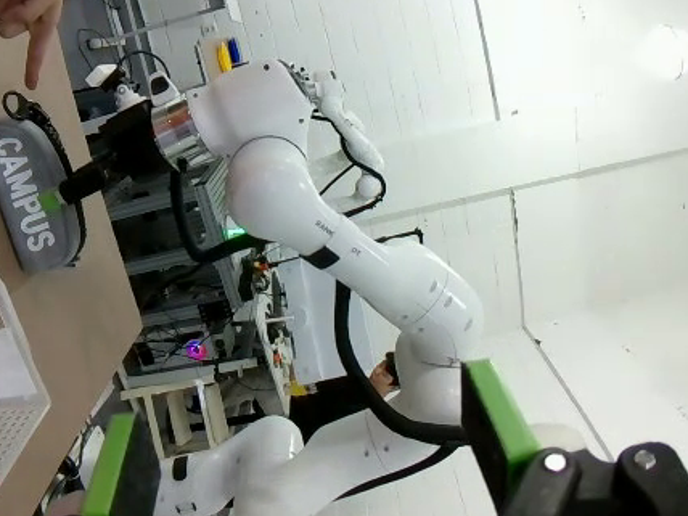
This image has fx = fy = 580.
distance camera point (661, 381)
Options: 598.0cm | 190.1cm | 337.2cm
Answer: 337.2cm
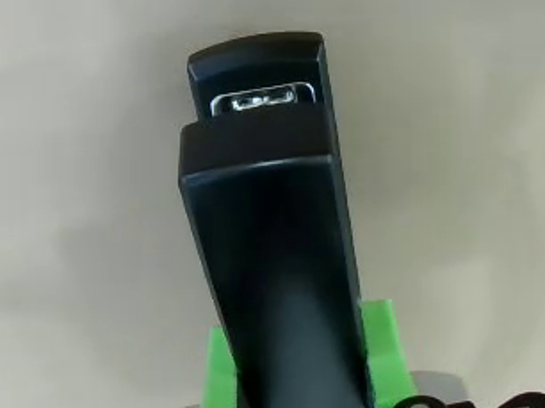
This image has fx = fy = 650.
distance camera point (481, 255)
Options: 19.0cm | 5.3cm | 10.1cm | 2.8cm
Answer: 19.0cm
